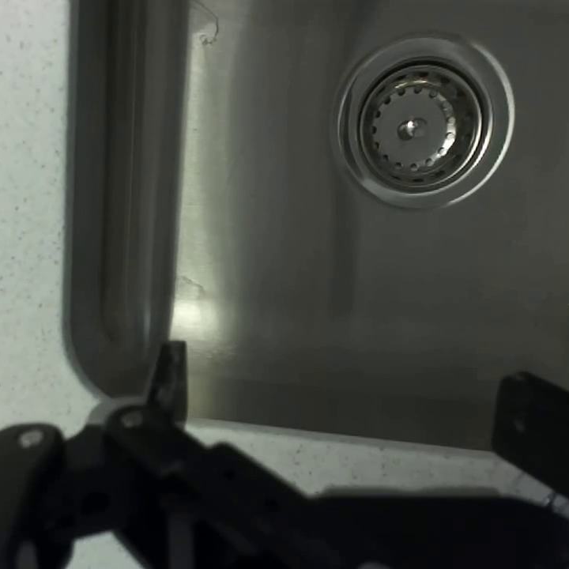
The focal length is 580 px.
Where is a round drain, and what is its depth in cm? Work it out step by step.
Location: (427, 97)
Opposite edges: (338, 122), (511, 122)
Span in the image = 511 - 338 = 173 px
Real span ≈ 11.6 cm
Depth = focal length · real span / span in the image = 580 · 11.6 / 173 = 38.9 cm
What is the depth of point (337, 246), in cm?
41.3
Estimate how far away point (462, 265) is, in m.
0.409
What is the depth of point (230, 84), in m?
0.393
